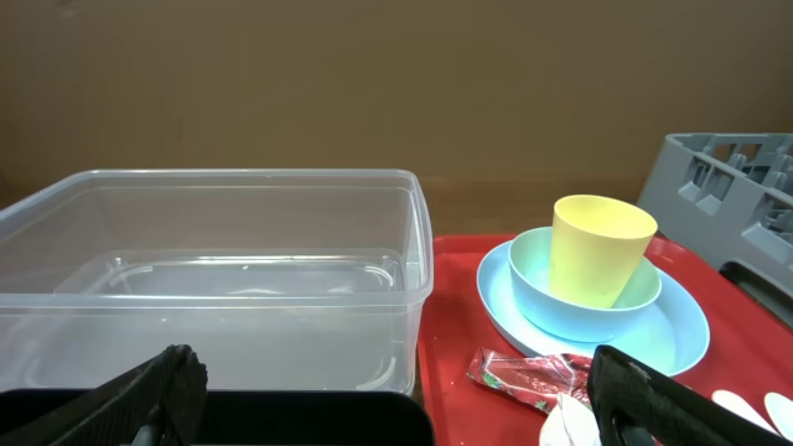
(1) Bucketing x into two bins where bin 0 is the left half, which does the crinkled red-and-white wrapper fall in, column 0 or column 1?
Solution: Column 1
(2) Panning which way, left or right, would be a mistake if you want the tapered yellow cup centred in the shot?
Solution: Left
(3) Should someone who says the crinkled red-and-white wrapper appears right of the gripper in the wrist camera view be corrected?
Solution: No
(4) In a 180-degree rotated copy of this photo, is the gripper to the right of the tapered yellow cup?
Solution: Yes
